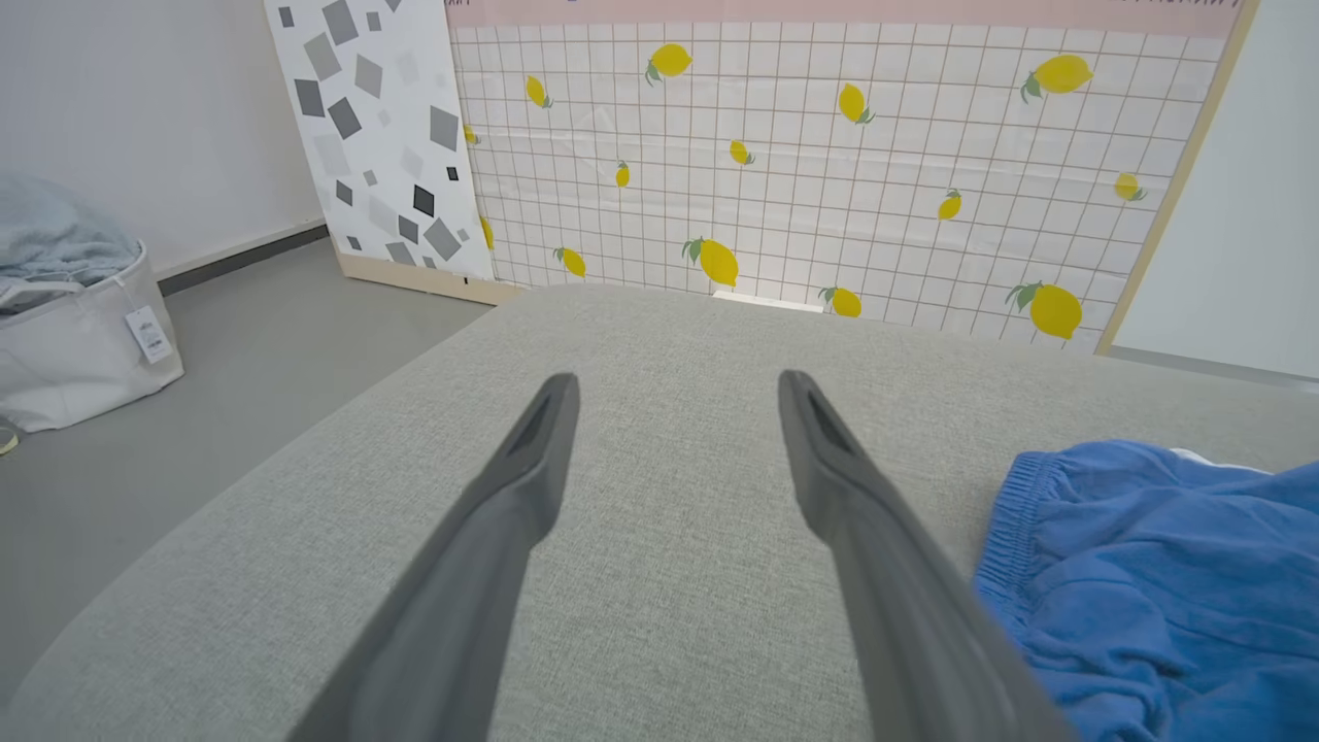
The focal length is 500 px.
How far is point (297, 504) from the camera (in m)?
0.289
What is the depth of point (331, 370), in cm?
109.3
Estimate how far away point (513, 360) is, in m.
0.406
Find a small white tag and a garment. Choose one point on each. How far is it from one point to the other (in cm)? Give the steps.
Small white tag: at (144, 326), depth ≈ 97.3 cm
Garment: at (1147, 575), depth ≈ 17.9 cm
Difference in the image plane ≈ 121.8 cm
Depth difference = 97.3 - 17.9 = 79.4 cm
Total distance = √(difference in the image plane² + depth difference²) = √(121.8² + 79.4²) = 145.4 cm
